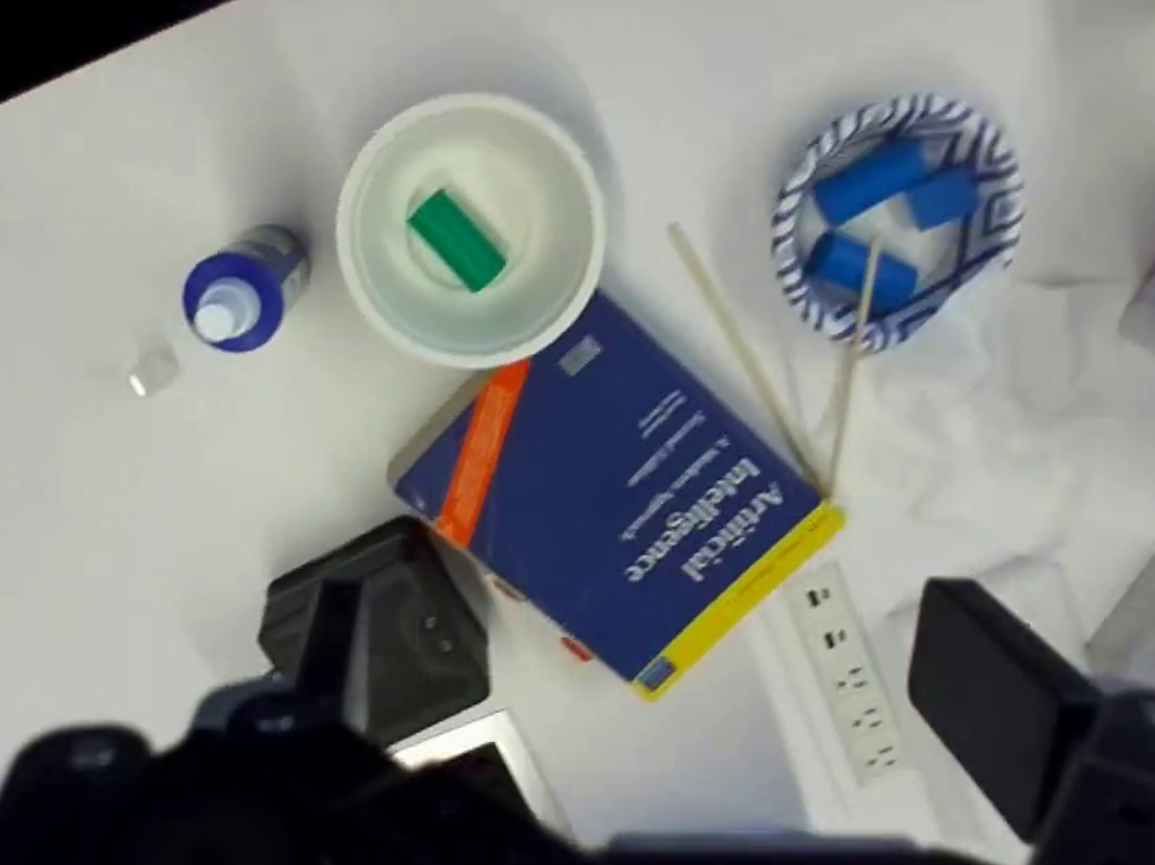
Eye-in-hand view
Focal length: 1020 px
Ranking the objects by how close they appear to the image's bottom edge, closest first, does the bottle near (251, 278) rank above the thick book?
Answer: No.
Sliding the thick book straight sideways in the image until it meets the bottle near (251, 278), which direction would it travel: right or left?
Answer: Left.
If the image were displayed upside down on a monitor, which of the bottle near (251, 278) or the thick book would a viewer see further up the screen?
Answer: The thick book.
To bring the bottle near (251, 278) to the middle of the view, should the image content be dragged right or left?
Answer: Right.
